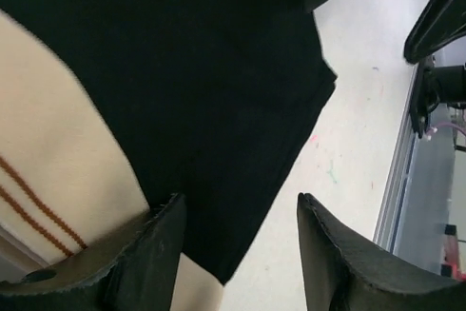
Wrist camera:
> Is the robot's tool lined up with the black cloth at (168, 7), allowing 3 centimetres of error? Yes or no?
No
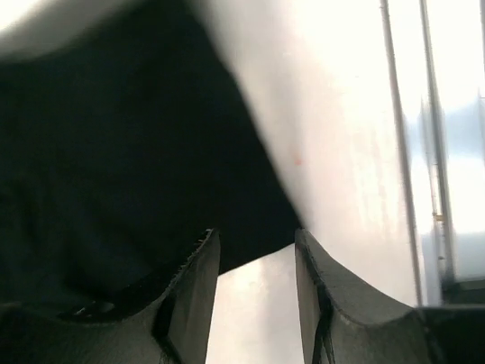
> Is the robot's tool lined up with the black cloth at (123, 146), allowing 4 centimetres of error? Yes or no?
No
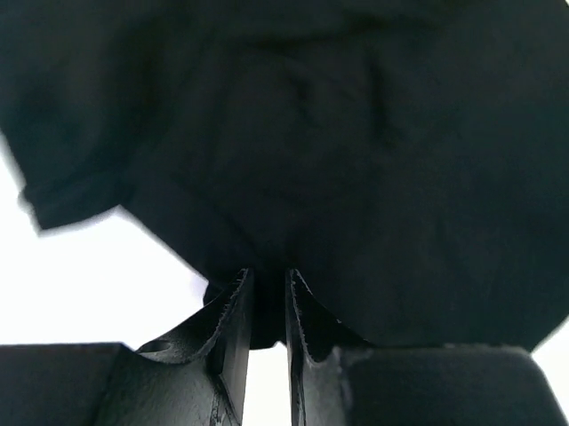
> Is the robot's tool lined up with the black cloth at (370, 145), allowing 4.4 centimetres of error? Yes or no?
No
